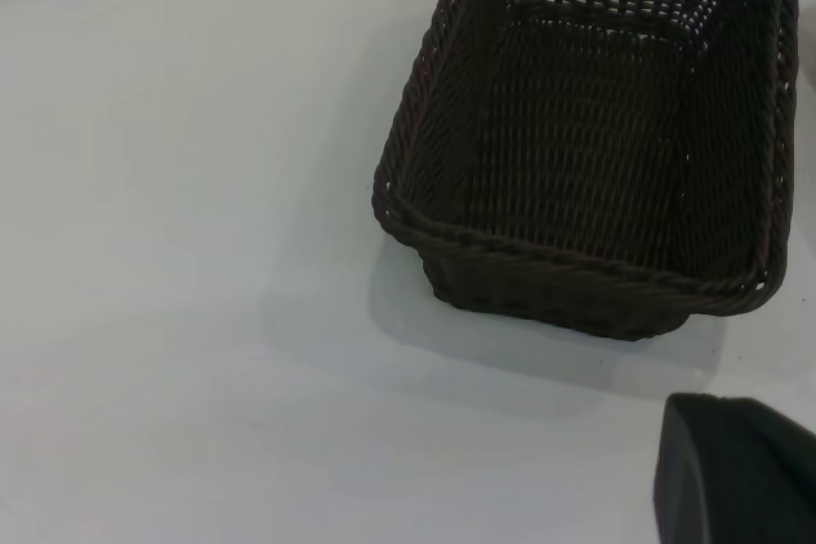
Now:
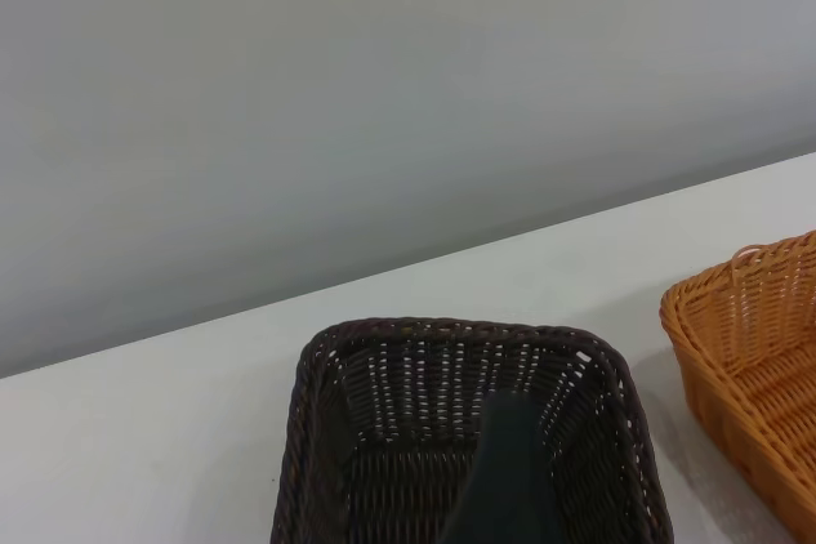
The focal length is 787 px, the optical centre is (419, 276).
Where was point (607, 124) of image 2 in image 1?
out of view
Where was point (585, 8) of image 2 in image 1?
out of view
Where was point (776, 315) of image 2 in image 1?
out of view
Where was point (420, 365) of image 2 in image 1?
out of view
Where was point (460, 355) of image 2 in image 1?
out of view
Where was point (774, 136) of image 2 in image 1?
out of view
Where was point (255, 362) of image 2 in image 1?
out of view
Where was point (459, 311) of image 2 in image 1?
out of view
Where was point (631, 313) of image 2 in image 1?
out of view
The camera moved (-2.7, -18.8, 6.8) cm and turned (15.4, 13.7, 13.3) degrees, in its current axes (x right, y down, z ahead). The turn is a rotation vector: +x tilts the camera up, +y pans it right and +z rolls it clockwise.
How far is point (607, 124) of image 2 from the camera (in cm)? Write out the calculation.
In image 1: out of view, so can't triangulate
Estimated depth ≈ 83.5 cm
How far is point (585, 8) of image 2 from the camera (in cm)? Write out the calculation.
In image 1: out of view, so can't triangulate
Estimated depth ≈ 71.7 cm
